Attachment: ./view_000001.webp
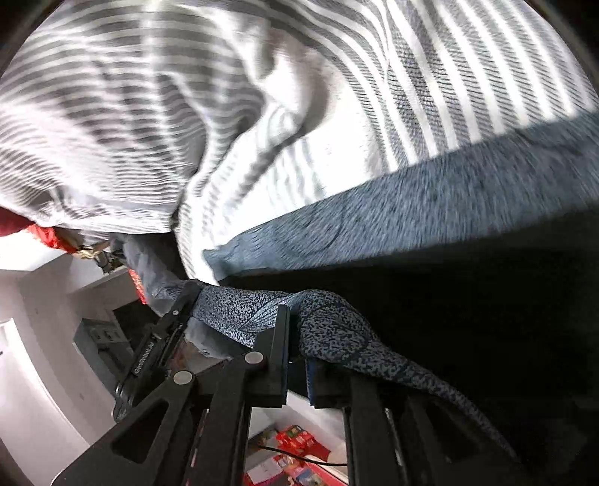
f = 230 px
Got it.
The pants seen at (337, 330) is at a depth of 8.5 centimeters.
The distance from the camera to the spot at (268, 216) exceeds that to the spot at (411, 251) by 8.7 centimeters.
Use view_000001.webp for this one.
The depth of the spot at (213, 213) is 29.5 centimeters.
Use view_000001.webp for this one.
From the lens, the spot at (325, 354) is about 7.8 centimeters away.
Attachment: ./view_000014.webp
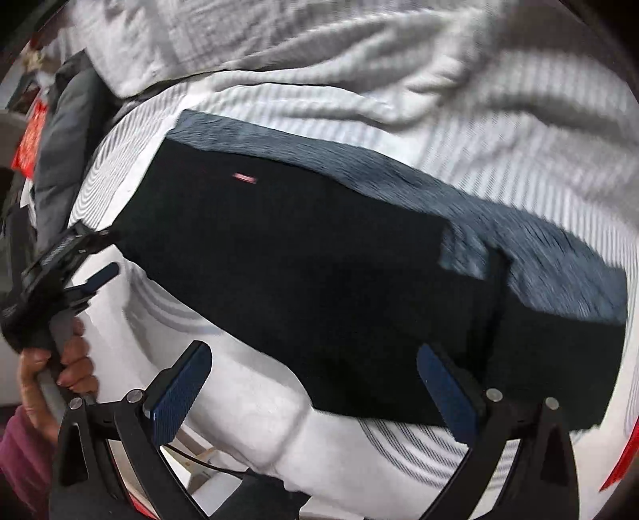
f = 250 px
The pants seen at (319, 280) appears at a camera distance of 18.7 centimeters.
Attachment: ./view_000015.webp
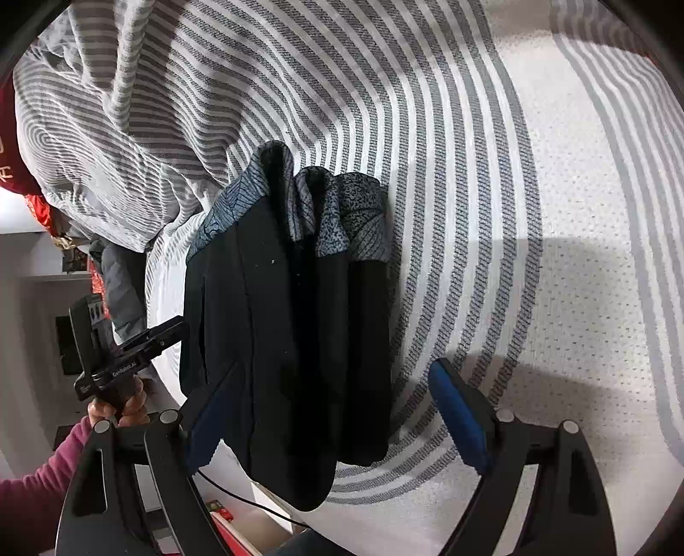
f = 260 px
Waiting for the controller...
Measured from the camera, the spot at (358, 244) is 12.8 centimeters away.
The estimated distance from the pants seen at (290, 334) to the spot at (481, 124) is 16.0 centimeters.
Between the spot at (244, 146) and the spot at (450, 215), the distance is 23.2 centimeters.
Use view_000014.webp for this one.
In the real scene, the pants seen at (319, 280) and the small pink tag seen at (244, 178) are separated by 11.1 centimeters, point to point.
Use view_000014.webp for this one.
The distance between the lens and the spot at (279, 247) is 19.3 centimeters.
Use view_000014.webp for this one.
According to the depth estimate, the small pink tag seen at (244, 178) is 19.7 centimeters from the camera.
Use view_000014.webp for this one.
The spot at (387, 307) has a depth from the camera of 17.3 centimeters.
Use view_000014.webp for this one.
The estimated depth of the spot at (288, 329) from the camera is 19.1 centimeters.
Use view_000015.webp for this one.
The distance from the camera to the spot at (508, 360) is 10.6 centimeters.
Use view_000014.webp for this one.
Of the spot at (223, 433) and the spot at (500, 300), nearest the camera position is the spot at (500, 300).
